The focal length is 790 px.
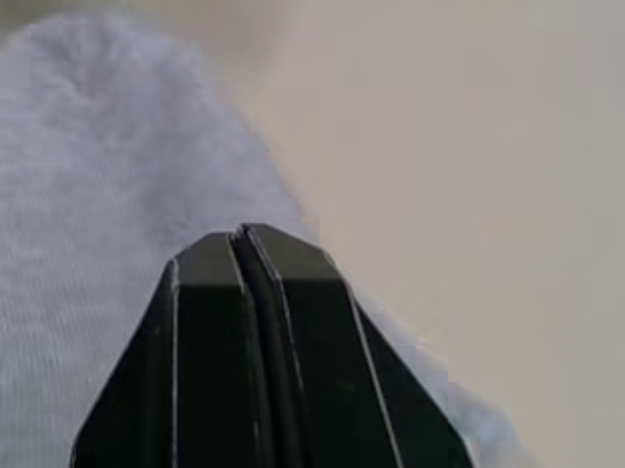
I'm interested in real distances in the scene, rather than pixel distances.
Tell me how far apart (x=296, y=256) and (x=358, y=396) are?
0.021m

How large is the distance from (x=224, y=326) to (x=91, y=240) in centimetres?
9.4

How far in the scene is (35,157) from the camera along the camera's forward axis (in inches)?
6.84

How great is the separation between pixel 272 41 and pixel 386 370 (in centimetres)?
18.1

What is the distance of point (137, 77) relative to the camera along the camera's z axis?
7.23 inches

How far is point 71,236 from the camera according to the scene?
15.8 cm

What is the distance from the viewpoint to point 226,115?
17.6 centimetres

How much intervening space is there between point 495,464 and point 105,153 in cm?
10.2

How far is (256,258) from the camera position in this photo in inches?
3.29

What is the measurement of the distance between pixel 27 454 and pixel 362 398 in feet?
0.267

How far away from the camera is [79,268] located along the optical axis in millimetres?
150

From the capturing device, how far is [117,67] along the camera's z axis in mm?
186

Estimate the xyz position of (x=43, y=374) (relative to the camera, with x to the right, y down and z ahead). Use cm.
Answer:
(-4.7, 2.5, 13.5)

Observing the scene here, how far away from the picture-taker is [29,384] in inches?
5.27

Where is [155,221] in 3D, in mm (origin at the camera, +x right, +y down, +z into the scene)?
(-32, -2, 160)

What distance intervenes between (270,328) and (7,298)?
9.2 centimetres

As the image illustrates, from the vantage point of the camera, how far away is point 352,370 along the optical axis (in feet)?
0.229

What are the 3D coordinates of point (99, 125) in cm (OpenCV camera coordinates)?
(-5.0, -2.6, 18.0)
